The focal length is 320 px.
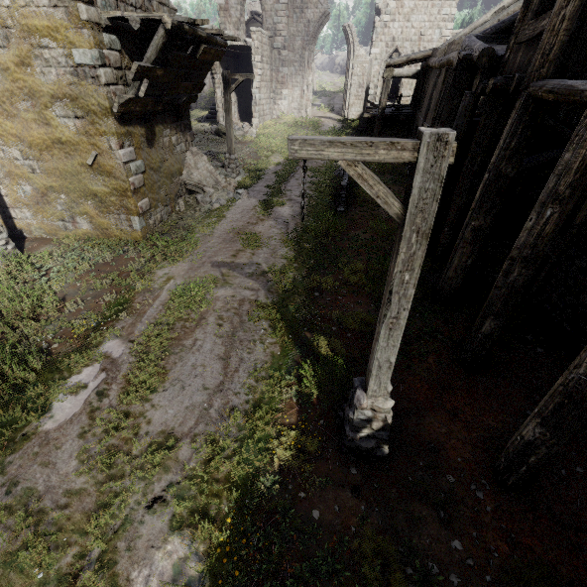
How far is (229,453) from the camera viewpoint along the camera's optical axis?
5200mm

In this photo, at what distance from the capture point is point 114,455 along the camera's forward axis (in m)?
5.08

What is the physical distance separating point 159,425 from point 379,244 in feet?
29.5

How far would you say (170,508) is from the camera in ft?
14.5

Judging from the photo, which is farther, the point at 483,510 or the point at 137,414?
the point at 137,414

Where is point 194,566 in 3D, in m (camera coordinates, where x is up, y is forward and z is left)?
(-3.38, 3.95, 1.22)

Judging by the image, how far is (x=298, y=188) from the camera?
50.8ft

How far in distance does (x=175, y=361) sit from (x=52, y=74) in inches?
350

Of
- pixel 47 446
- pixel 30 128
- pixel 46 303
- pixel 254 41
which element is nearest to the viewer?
pixel 47 446

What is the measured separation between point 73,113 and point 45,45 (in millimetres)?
1614

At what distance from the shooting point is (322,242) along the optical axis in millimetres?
11329

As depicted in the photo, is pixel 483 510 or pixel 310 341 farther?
pixel 310 341

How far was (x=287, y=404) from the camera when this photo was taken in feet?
20.0

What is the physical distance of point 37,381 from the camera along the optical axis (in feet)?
21.0

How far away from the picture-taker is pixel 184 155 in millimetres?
14072

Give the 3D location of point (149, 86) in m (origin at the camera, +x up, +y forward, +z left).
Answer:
(6.35, 9.63, 4.43)

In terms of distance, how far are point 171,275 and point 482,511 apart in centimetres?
883

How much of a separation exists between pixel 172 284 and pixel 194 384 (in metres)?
3.78

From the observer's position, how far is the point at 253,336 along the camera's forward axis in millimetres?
7392

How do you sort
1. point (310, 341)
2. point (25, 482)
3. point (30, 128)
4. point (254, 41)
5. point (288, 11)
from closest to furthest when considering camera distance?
point (25, 482), point (310, 341), point (30, 128), point (254, 41), point (288, 11)

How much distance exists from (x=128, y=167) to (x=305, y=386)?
8994 mm

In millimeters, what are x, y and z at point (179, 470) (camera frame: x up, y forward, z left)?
(-2736, 4921, 1759)

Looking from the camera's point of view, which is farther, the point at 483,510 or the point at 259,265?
the point at 259,265
